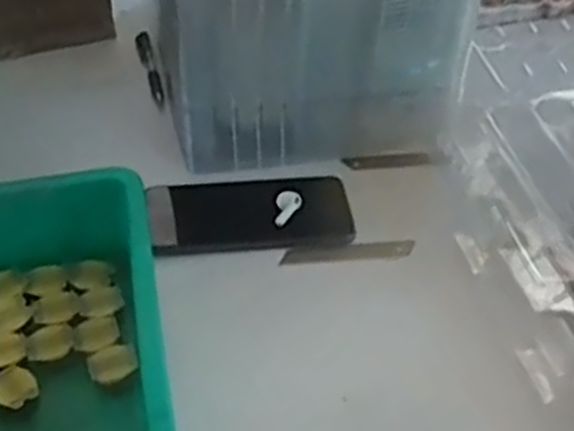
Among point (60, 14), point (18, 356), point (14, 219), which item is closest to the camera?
point (18, 356)

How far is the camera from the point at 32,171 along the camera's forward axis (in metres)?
0.70

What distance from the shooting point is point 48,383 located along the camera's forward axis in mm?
488

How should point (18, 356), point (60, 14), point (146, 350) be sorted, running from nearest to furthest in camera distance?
point (146, 350) < point (18, 356) < point (60, 14)

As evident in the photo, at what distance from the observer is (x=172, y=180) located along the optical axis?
2.227 feet

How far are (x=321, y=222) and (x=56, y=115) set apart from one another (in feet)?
0.97

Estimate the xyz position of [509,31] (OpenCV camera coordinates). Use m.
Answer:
(0.220, -0.182, 0.849)

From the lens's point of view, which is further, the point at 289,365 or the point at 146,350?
the point at 289,365

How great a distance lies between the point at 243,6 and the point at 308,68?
0.08 meters

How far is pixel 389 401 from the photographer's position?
19.71 inches

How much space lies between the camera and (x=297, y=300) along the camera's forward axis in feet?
1.88

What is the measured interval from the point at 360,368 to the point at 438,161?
20.0 cm

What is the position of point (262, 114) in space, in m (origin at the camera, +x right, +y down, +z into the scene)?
(-0.021, -0.082, 0.664)

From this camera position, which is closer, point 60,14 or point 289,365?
point 289,365

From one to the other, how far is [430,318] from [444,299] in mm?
20

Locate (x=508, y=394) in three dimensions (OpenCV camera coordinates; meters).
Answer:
(0.132, 0.108, 0.494)

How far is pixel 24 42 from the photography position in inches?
32.20

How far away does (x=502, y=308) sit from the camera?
1.780ft

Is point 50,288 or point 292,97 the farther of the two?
point 292,97

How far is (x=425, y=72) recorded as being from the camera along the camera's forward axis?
67.9cm

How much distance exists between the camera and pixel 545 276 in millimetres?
541

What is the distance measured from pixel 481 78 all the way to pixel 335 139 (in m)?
0.15

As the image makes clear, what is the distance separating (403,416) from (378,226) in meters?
0.18
